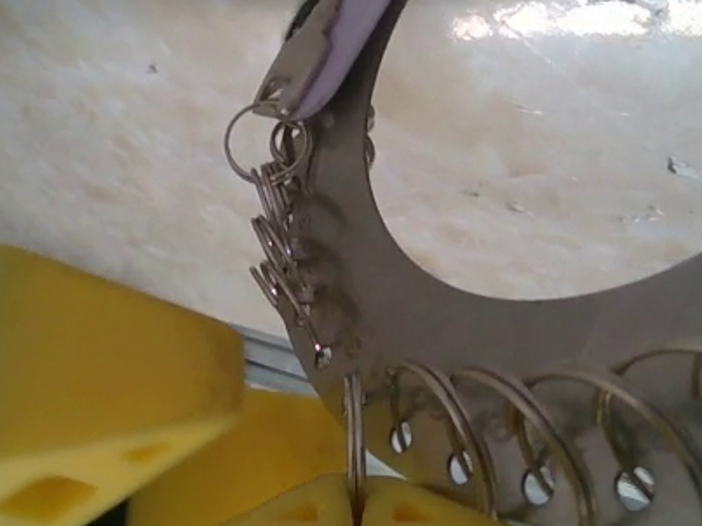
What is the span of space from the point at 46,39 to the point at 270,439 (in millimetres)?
235

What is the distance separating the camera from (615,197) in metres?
0.202

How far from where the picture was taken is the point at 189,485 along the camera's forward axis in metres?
0.142

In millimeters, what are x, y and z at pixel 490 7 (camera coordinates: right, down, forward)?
(37, -67, 178)

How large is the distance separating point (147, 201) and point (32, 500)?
27.9cm

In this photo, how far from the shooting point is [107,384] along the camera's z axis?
9.0 cm

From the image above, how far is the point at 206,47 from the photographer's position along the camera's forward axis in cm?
24.6

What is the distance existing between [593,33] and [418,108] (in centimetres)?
6.2

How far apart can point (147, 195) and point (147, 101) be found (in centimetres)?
7.3

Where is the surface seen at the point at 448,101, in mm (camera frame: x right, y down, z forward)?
(30, -49, 208)

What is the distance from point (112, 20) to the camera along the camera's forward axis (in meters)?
0.262

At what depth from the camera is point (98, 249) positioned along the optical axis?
0.443m

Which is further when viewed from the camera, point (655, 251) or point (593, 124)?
point (655, 251)

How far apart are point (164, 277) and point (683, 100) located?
0.324m

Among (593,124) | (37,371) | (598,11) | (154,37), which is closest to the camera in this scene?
(37,371)

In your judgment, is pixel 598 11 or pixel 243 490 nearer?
pixel 243 490

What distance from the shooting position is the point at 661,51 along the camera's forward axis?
0.164 meters

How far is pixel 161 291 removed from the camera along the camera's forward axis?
441mm

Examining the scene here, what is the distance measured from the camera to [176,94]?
0.908 feet

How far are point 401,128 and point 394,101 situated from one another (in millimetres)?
10

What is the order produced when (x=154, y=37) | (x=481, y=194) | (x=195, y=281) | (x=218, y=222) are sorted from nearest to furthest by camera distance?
(x=481, y=194), (x=154, y=37), (x=218, y=222), (x=195, y=281)

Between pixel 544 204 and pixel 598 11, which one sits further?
pixel 544 204

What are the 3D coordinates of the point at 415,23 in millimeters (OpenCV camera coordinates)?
(18, -68, 194)
